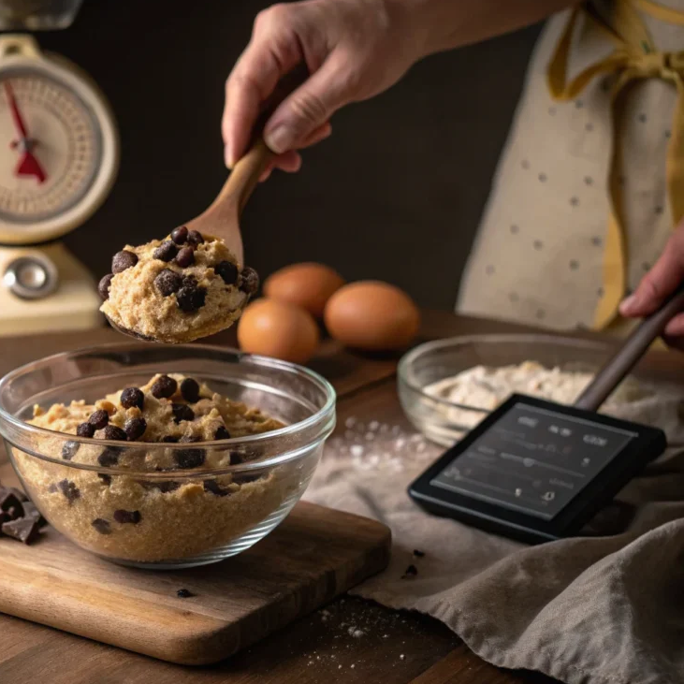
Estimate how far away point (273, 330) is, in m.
1.101
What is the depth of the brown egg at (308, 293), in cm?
118.0
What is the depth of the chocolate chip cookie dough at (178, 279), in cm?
86.6
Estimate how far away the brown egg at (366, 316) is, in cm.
112.2
